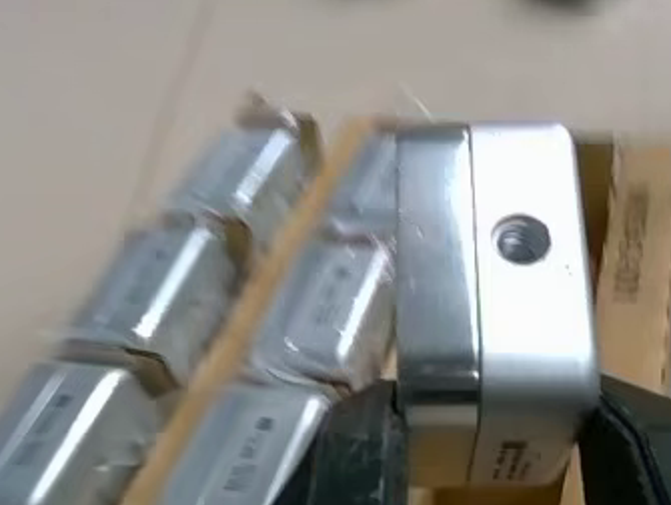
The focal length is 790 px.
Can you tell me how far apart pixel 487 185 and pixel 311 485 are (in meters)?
0.044

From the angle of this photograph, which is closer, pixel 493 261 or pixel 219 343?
pixel 493 261

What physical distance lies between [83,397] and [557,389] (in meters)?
0.117

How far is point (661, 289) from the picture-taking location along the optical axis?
179mm

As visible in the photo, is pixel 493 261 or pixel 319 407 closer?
pixel 493 261

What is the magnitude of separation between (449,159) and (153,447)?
0.109 m

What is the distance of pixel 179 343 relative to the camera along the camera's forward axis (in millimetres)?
188

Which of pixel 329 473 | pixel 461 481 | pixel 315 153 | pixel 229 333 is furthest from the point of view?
pixel 315 153

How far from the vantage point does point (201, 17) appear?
424mm

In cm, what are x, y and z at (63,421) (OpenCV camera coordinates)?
(-5.6, 3.5, 16.7)

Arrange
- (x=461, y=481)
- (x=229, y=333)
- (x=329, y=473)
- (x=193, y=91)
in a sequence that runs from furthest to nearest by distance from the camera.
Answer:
(x=193, y=91)
(x=229, y=333)
(x=461, y=481)
(x=329, y=473)

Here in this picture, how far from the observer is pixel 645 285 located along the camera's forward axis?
0.181 m

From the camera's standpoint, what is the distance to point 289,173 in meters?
0.233

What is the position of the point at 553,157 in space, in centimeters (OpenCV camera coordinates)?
(2.8, -1.2, 10.1)

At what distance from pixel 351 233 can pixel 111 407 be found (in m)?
0.068

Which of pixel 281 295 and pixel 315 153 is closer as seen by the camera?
pixel 281 295

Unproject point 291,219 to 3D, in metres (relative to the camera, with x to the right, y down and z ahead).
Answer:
(-0.011, -0.008, 0.210)

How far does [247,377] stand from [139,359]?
3.1 cm

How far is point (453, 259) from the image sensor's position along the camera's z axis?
92 mm

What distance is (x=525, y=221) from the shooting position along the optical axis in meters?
0.094

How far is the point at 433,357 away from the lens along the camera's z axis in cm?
8.7

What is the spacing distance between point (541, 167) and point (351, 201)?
10.7cm

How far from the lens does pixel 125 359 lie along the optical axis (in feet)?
0.596
